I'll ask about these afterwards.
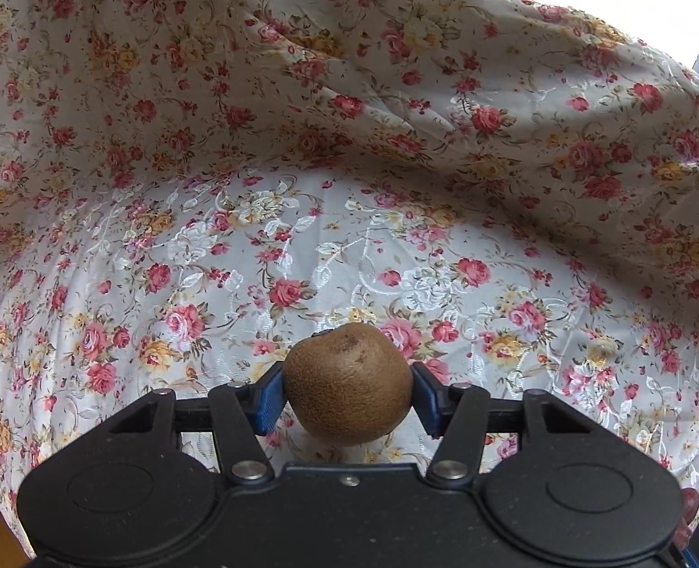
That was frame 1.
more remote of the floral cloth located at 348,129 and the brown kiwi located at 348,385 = The floral cloth.
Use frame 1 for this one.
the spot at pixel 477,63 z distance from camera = 20.2 cm.
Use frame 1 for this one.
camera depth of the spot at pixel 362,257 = 23.9 cm.
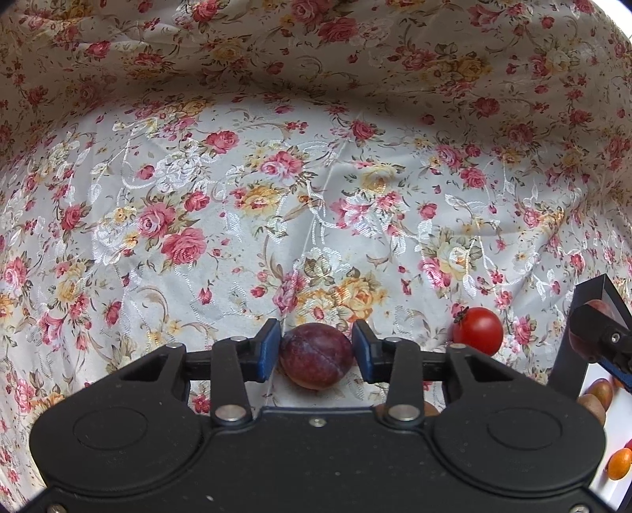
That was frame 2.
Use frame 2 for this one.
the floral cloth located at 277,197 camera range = 19.2 cm.
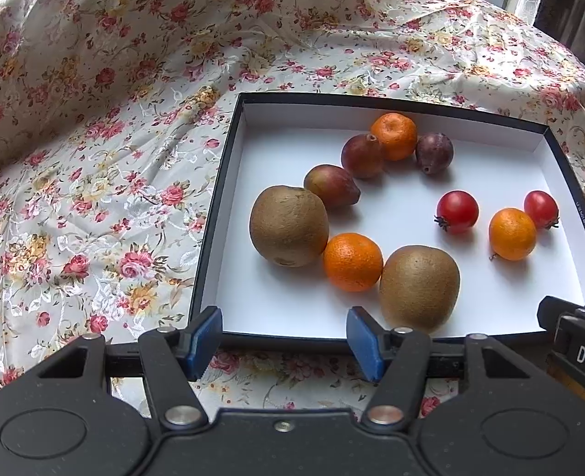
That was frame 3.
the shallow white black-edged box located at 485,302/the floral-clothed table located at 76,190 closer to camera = The shallow white black-edged box.
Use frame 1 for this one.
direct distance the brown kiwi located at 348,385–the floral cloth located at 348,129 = 22.2 cm.
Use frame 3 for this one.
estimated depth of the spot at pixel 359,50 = 41.0 cm.
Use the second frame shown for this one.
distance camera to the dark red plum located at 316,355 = 12.8 cm.
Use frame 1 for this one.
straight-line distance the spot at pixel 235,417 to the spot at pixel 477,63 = 26.4 cm.
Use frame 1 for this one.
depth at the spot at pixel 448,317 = 21.8 cm.
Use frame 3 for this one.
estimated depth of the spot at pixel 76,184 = 29.1 cm.
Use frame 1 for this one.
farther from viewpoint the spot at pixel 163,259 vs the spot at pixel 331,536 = The spot at pixel 163,259.
